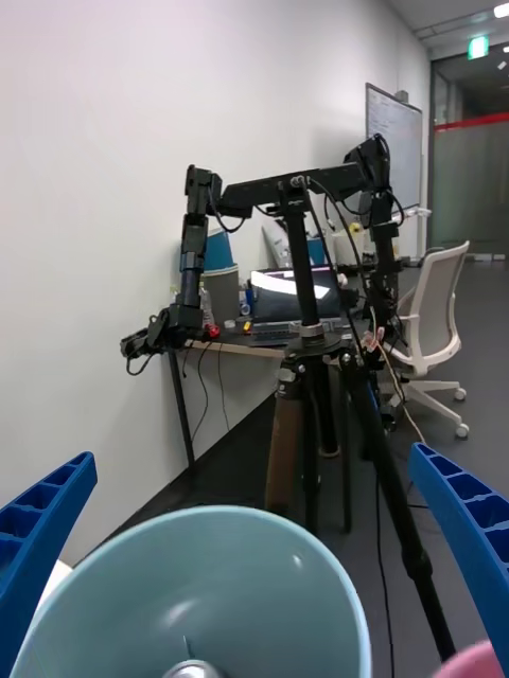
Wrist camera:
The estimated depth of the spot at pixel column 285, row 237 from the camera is 239.5 cm.
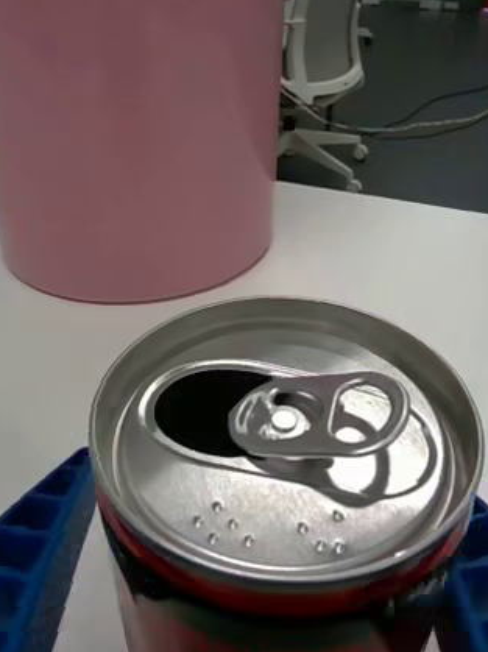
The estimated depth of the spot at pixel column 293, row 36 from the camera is 199.2 cm.
